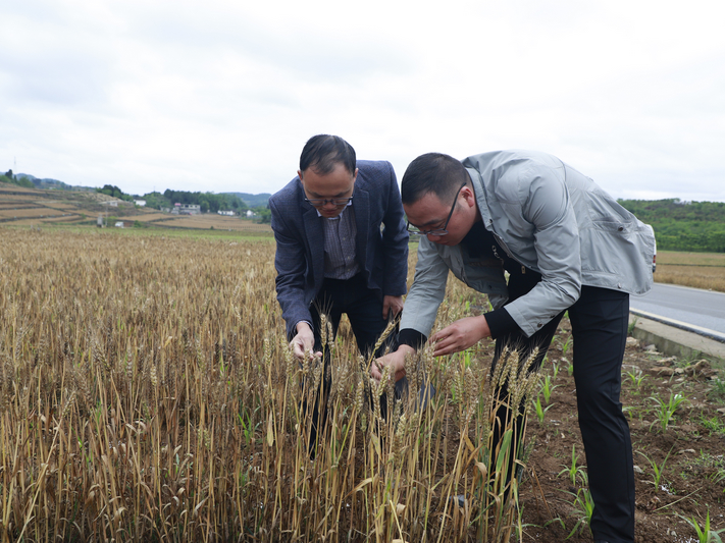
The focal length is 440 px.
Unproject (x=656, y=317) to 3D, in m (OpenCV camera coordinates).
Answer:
(4.51, 0.71, 7.01)

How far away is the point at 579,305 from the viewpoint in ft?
6.39

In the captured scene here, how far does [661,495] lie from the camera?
228 centimetres

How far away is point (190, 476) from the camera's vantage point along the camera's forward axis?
158 cm

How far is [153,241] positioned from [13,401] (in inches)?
765

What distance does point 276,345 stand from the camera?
2.10m

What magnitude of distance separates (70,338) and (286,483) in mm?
1966

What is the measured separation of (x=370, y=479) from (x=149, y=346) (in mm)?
1979

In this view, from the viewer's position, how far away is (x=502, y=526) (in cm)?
165

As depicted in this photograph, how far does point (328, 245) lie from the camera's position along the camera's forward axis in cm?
266

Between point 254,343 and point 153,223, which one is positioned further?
point 153,223

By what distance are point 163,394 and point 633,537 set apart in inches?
79.9

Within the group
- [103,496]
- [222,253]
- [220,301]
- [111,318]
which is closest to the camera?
[103,496]

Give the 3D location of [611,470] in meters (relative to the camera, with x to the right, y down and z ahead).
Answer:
(0.98, 0.78, 1.78)

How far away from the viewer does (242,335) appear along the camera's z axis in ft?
10.3

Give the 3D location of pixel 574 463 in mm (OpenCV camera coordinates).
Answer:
(1095, 993, 2341)

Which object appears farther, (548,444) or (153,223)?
(153,223)

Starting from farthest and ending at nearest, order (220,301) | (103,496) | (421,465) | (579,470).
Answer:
(220,301) > (579,470) > (421,465) > (103,496)

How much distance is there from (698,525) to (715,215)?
102391 mm

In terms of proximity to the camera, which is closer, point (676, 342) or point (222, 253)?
point (676, 342)

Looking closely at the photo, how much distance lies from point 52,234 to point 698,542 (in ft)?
88.0

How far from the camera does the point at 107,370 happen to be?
1940mm

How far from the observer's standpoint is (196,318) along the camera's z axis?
11.4 ft
